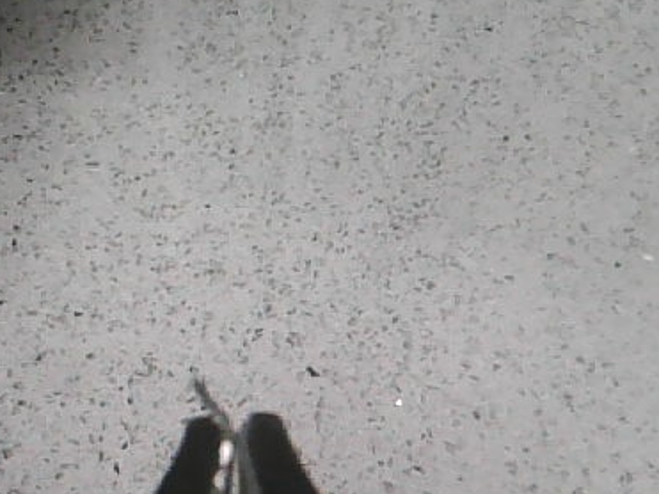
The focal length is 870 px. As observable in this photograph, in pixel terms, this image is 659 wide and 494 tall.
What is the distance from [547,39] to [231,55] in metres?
0.117

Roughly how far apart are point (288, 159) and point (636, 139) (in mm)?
120

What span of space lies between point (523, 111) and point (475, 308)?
0.081 m

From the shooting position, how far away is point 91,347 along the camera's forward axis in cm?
25.5

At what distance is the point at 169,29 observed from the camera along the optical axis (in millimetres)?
318

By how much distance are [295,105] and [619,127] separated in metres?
0.112

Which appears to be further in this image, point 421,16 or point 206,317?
point 421,16

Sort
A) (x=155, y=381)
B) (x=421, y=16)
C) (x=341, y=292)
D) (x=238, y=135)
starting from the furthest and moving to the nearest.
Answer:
(x=421, y=16) → (x=238, y=135) → (x=341, y=292) → (x=155, y=381)

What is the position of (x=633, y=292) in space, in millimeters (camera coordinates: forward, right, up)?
(283, 94, -14)

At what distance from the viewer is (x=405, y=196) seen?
29.3 centimetres

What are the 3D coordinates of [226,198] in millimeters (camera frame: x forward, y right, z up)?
(285, -34, 16)

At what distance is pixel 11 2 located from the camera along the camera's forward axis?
12.43 inches

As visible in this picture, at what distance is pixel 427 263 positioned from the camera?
0.922 ft

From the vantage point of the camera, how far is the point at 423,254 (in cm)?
28.3

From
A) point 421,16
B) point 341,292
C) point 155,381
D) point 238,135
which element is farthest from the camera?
point 421,16

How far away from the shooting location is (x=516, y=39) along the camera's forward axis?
13.01 inches

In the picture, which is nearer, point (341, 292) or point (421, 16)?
point (341, 292)

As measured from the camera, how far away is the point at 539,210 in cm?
29.5

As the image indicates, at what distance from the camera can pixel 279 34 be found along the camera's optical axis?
32.2 centimetres

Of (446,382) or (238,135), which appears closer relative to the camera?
(446,382)

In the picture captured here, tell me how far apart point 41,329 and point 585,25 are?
0.225 m

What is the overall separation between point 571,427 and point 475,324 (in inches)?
1.55

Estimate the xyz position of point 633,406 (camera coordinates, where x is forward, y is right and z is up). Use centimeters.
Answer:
(26.5, 8.7, -4.6)
